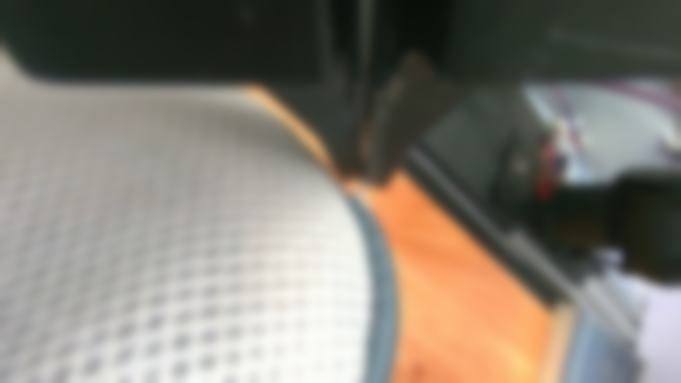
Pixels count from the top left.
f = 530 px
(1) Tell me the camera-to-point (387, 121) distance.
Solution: 0.100 m
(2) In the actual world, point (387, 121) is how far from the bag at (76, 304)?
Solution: 0.067 m
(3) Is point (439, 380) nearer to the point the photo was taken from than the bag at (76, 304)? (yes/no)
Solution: no
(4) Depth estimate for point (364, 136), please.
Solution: 0.111 m
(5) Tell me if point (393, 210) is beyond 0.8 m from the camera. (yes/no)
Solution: no
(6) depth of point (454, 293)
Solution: 0.406 m
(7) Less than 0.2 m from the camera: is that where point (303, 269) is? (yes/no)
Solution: yes
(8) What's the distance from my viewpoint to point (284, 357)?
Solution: 0.098 m
